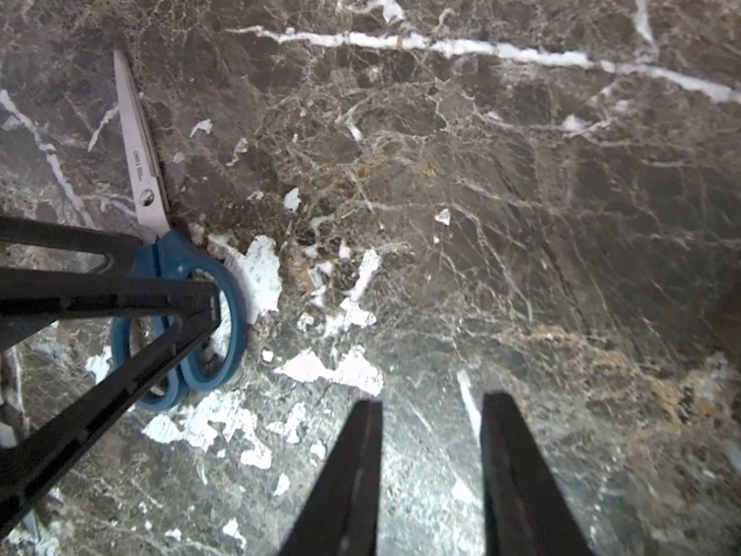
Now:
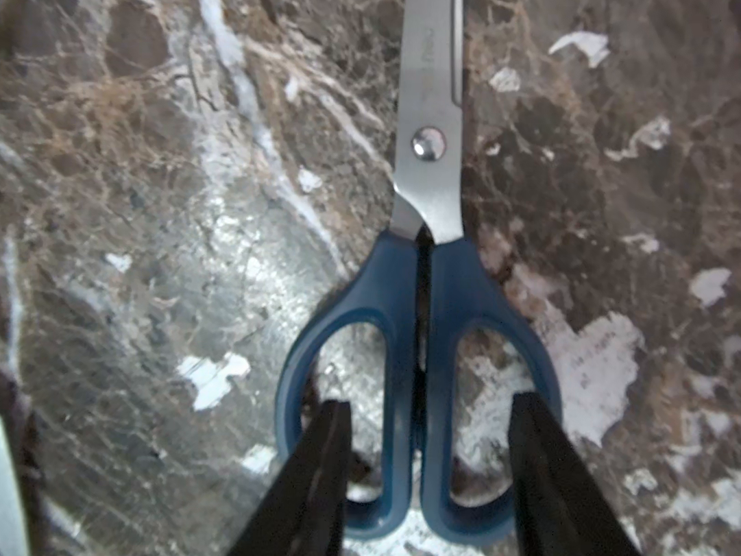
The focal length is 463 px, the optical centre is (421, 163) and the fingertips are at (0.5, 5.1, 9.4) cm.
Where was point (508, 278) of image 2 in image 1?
[207, 244]
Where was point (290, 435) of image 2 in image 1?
[123, 355]
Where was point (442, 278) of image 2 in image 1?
[164, 259]
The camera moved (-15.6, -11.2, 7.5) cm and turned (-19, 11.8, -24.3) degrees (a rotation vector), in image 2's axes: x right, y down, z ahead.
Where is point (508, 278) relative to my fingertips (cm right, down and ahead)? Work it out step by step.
In image 1: (207, 244)
Lens distortion: small
Without the rotation = (207, 244) rotated by (19, -11.8, 24.3) degrees = (87, -41)
Parallax in x = 87 − 508 = -421 px
Pixels from centre = 87 − 421 = -334 px
Depth = (focal length × move right − pixels from centre × move ahead) ÷ parallax = (463 × (-15.6) − (-334) × 7.5) ÷ (-421) = (-7222.8 − (-2505)) ÷ (-421) = -4717.8 ÷ (-421) = 11.2 cm
Right of the camera ≈ 2.1 cm
Down from the camera ≈ 2.6 cm
From the fingertips = (right, down, depth) − fingertips = (2.1, 2.6, 11.2) − (0.5, 5.1, 9.4) = (1.6, -2.5, 1.8) cm
Between the fingers? no
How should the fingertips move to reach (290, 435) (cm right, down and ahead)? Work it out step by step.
In image 1: (123, 355)
Lens distortion: small
Without the rotation = (123, 355) rotated by (19, -11.8, 24.3) degrees = (-48, 37)
Parallax in y = 37 − 435 = -398 px
Pixels from centre = 37 − 163 = -126 px
Depth = (focal length × move down − pixels from centre × move ahead) ÷ parallax = (463 × (-11.2) − (-126) × 7.5) ÷ (-398) = (-5185.6 − (-945)) ÷ (-398) = -4240.6 ÷ (-398) = 10.7 cm
Right of the camera ≈ -3.0 cm
Down from the camera ≈ 5.9 cm
From the fingertips = (right, down, depth) − fingertips = (-3.0, 5.9, 10.7) − (0.5, 5.1, 9.4) = (-3.5, 0.8, 1.3) cm
Between the fingers? maybe
